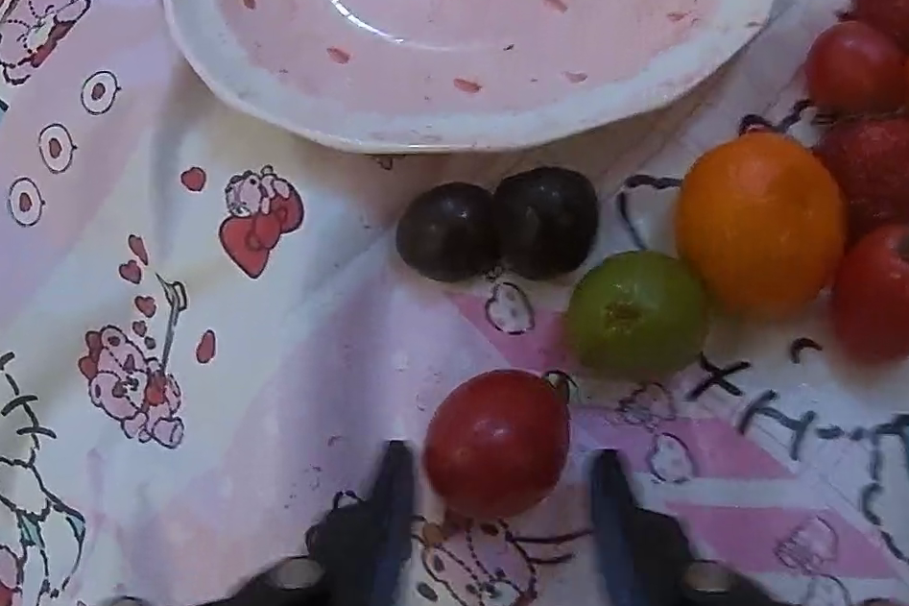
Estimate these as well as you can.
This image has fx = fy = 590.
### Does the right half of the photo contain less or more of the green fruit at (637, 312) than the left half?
More.

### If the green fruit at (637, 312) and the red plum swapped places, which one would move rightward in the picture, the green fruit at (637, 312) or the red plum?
The red plum.

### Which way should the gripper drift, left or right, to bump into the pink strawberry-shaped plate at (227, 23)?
Left.

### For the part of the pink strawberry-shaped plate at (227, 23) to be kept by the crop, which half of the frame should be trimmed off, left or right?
Right.

